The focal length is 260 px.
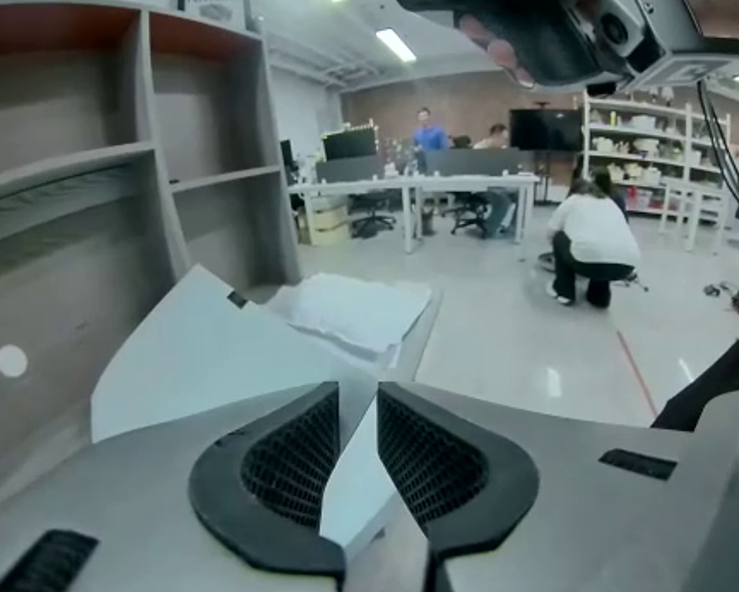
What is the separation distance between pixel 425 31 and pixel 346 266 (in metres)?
3.614

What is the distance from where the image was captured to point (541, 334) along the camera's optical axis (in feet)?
4.512

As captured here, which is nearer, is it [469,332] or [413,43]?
[469,332]

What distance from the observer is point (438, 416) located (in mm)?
82

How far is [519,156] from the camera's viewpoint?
187.5cm

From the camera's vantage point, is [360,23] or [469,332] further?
[360,23]

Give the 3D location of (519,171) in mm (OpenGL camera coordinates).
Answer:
(1346, 1054, -1956)

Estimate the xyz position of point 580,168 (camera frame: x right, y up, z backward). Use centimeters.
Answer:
(350.8, 194.2, -326.5)

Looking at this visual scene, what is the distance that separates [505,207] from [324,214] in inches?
82.38

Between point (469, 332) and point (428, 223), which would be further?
point (428, 223)

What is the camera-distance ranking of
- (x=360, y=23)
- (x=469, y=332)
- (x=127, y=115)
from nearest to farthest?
1. (x=127, y=115)
2. (x=469, y=332)
3. (x=360, y=23)

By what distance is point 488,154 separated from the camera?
1.953 metres

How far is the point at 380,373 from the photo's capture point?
1.169 ft

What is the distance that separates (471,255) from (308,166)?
2.081 metres

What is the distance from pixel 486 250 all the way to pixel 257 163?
8.101 ft

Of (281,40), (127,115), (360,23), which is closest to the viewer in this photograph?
(127,115)

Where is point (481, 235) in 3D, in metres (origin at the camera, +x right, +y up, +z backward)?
(1.339, 0.694, -2.894)

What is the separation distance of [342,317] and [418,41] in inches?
183.82

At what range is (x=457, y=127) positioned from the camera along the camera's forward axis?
12.554 ft

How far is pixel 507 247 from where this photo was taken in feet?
8.288

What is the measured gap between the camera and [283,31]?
210.4 cm

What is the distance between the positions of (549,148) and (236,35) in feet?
15.667

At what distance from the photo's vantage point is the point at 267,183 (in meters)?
0.501
